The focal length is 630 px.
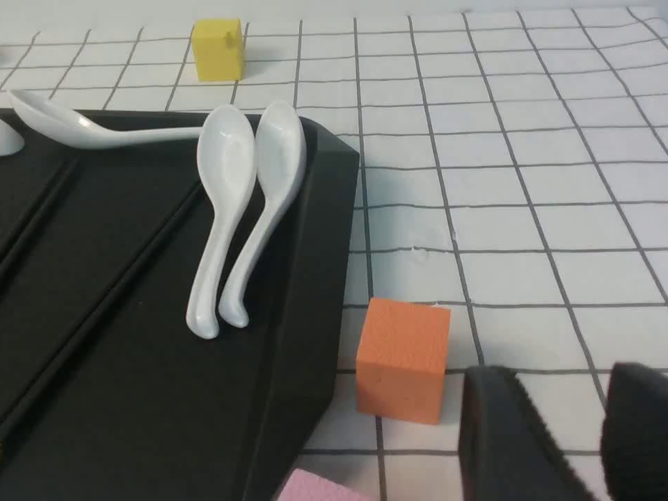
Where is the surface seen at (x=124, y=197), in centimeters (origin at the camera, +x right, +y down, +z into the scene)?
(-12.8, -3.3, 38.2)

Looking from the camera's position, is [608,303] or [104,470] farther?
[608,303]

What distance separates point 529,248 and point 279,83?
0.800ft

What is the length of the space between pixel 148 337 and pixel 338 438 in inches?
4.13

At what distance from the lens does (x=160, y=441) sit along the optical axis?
10.10 inches

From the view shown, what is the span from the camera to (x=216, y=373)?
0.281 metres

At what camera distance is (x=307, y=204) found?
13.17 inches

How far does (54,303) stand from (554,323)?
247mm

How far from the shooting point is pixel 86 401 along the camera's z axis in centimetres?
27.3

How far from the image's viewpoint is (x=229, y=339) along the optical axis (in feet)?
0.971

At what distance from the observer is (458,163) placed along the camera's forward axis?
403 millimetres

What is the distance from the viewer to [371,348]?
0.249m

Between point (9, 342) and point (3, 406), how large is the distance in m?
0.039

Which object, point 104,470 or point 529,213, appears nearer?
point 104,470

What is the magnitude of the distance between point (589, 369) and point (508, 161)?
0.160 meters

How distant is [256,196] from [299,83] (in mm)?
147

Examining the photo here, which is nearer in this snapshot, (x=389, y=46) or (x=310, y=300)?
(x=310, y=300)

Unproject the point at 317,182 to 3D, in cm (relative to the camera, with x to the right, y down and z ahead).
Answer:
(-0.9, -3.7, 34.7)

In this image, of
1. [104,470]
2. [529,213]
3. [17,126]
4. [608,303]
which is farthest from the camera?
[17,126]

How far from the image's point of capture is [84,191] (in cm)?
38.9

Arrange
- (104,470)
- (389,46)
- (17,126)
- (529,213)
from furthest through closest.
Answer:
(389,46) → (17,126) → (529,213) → (104,470)

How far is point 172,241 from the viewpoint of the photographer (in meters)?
0.351

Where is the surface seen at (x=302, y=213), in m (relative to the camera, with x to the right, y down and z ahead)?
(-0.017, -0.019, 0.334)
